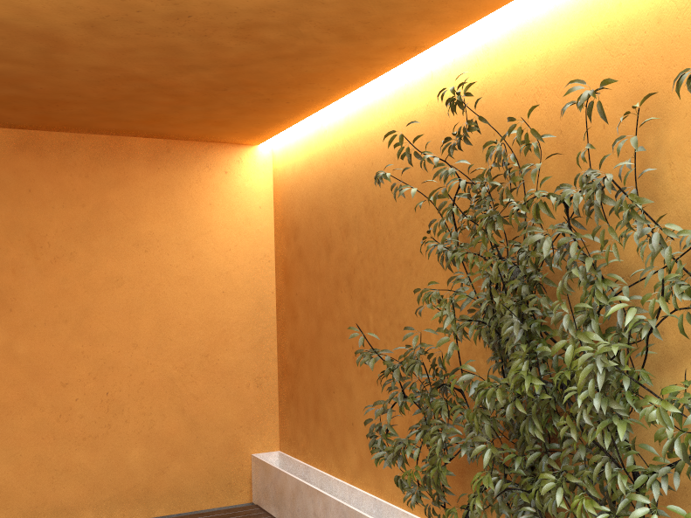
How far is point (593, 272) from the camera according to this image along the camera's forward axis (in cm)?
281

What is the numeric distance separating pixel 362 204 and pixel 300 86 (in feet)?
2.84

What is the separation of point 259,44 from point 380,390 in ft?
7.30

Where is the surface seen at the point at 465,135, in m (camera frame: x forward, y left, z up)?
(3.67, -0.57, 0.58)

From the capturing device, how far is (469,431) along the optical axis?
3.28 metres

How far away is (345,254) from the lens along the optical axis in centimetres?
537

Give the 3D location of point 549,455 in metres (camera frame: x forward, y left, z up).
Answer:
(3.20, -0.85, -0.82)

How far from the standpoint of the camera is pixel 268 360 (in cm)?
658

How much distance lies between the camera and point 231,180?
653cm

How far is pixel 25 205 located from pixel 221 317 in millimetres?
1705

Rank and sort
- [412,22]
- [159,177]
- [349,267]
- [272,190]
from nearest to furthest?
[412,22], [349,267], [159,177], [272,190]

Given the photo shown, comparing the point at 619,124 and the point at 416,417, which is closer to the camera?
the point at 619,124

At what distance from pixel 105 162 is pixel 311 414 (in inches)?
99.1

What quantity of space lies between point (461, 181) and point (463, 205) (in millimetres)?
362

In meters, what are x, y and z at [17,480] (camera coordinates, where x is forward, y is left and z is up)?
(5.71, 2.39, -1.62)

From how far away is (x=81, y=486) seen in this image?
590cm

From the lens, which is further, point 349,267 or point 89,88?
point 349,267

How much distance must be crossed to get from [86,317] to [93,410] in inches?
28.0

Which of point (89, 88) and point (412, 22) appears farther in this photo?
point (89, 88)

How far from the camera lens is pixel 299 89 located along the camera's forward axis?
16.0 feet

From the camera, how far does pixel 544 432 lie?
2999 millimetres

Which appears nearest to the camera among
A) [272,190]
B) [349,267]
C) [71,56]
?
[71,56]

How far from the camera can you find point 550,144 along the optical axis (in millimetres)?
3426
